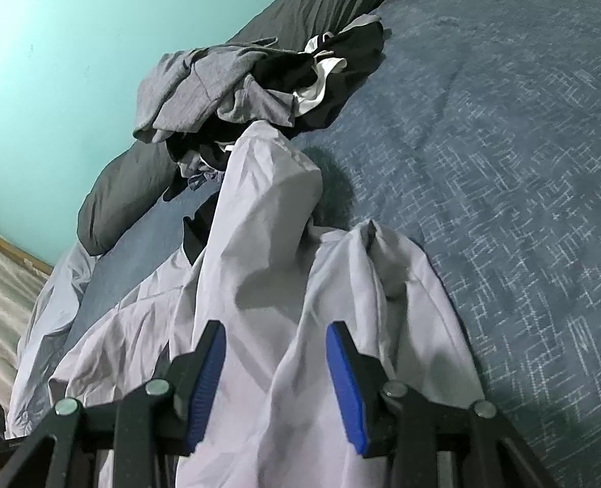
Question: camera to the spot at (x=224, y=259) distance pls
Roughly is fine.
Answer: 207 millimetres.

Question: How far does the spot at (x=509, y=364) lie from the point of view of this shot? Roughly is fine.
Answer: 123 millimetres.

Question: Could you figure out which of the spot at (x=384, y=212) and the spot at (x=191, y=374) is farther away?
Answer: The spot at (x=384, y=212).

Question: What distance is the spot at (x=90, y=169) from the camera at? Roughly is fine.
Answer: 1159 millimetres.

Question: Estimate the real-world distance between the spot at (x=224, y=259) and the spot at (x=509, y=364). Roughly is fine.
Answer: 186 millimetres.

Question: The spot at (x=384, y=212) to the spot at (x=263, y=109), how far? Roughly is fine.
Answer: 279 millimetres.

